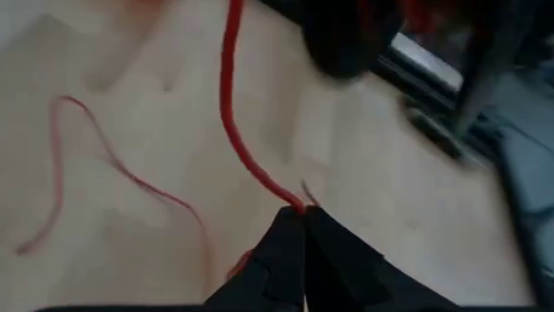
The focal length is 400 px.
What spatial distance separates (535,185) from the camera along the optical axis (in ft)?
8.603

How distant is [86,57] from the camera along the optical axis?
0.332m

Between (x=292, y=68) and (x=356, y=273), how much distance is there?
43.4cm

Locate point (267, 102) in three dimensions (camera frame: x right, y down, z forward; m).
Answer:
(-0.010, -0.057, 0.423)

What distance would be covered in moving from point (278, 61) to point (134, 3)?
0.569ft

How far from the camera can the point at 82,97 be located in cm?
30.7

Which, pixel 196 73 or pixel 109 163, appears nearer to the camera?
pixel 109 163

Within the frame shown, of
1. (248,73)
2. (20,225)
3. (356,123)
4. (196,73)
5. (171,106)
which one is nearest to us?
(20,225)

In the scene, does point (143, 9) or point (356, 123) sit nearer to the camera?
point (143, 9)

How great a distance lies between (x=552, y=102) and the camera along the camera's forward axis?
12.510 ft

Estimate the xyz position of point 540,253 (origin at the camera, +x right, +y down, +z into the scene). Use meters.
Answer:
(0.330, 0.122, 0.502)

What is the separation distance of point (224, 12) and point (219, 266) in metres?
0.319

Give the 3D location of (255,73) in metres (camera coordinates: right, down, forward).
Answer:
(-0.024, -0.092, 0.440)

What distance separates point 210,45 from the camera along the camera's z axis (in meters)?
0.427

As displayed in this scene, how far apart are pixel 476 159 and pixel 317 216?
558 mm

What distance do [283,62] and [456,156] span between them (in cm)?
28.0

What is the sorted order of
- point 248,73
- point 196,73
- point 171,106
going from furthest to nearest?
1. point 248,73
2. point 196,73
3. point 171,106

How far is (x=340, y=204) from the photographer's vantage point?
392 millimetres

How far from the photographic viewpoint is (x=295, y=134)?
0.417m

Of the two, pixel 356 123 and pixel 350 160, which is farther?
pixel 356 123

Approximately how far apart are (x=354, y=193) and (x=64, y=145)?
271 mm

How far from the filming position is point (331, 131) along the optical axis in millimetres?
451

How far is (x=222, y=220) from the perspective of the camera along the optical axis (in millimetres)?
312
